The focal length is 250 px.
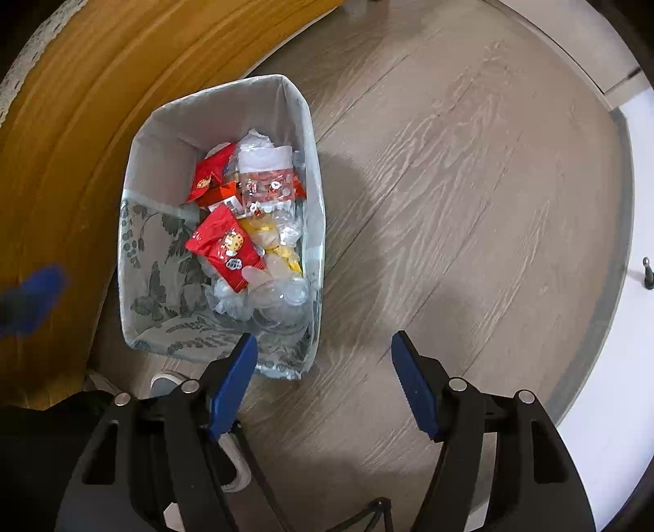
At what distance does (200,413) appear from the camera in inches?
2.63

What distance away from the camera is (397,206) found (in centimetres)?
38.1

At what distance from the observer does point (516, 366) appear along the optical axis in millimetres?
362

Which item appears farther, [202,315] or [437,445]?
[437,445]

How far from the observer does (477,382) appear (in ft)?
1.21

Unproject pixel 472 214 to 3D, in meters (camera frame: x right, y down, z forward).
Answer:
(0.250, -0.101, 0.370)

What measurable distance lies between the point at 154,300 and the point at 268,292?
0.15 meters

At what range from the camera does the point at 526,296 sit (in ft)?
1.18

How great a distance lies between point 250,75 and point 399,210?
41.7 cm

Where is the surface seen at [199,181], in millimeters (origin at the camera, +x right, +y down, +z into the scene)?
(-177, -130, 308)

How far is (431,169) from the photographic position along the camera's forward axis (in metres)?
0.38

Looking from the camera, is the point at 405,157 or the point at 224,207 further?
the point at 405,157

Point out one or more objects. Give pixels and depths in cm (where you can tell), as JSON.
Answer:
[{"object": "shoe", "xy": [164, 379], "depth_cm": 38.0}, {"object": "white wall", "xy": [613, 327]}, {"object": "clear bottle", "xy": [282, 299]}, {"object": "lined trash bin", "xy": [315, 180], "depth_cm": 18.7}]

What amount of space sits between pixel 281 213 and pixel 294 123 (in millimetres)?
127

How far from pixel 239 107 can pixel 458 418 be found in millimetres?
325

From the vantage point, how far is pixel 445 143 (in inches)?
14.65

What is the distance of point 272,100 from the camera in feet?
0.75
